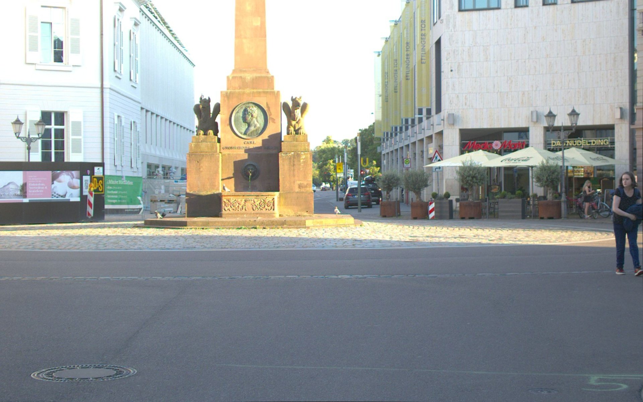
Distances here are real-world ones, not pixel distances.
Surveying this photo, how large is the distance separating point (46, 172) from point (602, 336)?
38.2m

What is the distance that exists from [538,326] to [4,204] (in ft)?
121

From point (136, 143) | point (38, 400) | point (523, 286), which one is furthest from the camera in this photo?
point (136, 143)

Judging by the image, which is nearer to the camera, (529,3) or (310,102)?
(310,102)

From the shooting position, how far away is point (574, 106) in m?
56.7

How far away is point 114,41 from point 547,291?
153 feet

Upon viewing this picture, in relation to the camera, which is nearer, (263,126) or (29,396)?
(29,396)

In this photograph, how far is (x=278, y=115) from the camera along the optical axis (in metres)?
33.1

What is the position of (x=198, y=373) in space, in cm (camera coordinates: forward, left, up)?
(883, 93, -135)

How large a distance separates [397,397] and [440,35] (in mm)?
58109

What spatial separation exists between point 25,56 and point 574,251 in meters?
39.6

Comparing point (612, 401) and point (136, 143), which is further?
point (136, 143)

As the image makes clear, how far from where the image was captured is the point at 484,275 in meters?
18.1

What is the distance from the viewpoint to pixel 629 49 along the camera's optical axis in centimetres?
5502

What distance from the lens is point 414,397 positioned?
7959 millimetres

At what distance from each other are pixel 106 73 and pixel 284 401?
53002 millimetres

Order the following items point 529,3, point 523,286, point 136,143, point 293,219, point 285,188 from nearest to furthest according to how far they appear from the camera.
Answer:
point 523,286
point 293,219
point 285,188
point 529,3
point 136,143

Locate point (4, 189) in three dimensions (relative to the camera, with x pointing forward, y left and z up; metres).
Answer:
(45.84, 12.57, 0.30)

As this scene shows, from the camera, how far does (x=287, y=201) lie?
32336 mm

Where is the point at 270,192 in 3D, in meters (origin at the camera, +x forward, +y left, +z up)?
(32.10, 1.36, 0.14)

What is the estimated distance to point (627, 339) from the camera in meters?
11.1

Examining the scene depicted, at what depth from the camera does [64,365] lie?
9.14m

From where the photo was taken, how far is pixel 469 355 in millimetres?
9979
